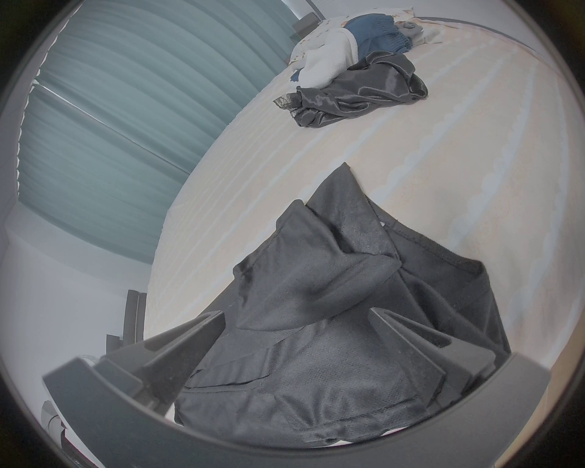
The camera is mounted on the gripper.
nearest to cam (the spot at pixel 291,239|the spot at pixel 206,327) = the spot at pixel 206,327
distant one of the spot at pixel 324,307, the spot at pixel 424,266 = the spot at pixel 324,307
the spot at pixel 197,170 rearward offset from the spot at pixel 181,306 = 54.7cm
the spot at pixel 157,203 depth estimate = 133.4cm
